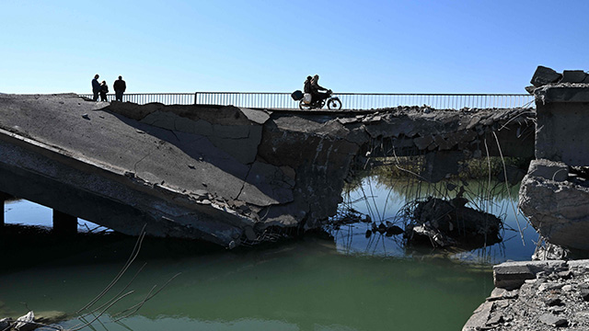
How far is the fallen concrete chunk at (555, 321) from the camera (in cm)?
528.1
